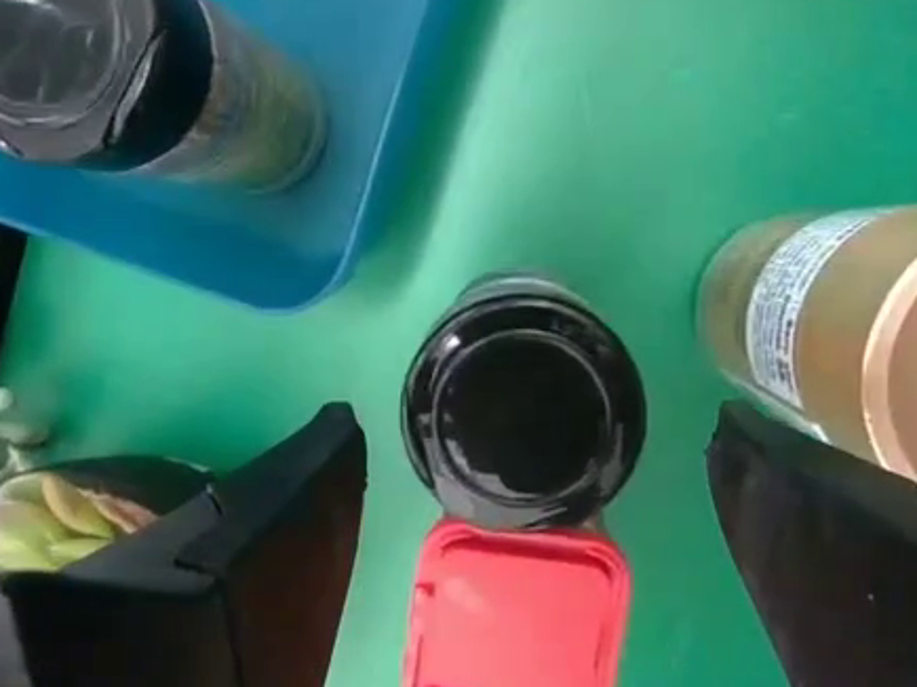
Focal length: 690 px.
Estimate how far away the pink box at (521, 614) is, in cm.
15.4
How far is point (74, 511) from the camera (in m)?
0.163
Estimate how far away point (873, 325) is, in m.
0.111
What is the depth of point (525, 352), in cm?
12.1
